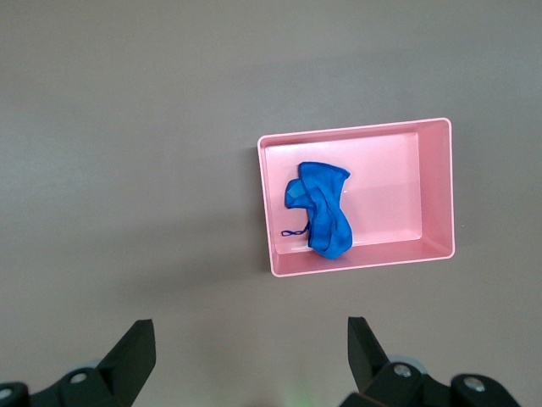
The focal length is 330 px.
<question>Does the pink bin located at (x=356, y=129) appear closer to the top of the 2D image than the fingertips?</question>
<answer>yes</answer>
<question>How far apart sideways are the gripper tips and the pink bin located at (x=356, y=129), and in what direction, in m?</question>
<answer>0.152 m to the right</answer>
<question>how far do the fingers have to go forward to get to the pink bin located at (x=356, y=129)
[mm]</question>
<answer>396 mm</answer>
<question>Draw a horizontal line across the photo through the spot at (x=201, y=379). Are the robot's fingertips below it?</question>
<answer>no</answer>
